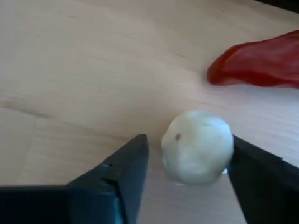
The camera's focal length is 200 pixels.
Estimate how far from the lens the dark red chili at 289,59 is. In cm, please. In this image, the depth of the dark red chili at 289,59 is roughly 9.3 cm.
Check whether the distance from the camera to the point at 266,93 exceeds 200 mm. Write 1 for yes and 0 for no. 0
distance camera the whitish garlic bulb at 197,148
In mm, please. From the viewpoint of this photo, the whitish garlic bulb at 197,148 is 84 mm away.
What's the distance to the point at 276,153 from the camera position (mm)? From the viewpoint of this photo, the point at 276,153 is 111 mm away.
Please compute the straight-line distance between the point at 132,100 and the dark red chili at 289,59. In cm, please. From the point at 132,100 to the dark red chili at 289,59 it is 8.1 cm.
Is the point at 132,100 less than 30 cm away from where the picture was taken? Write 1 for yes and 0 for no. 1
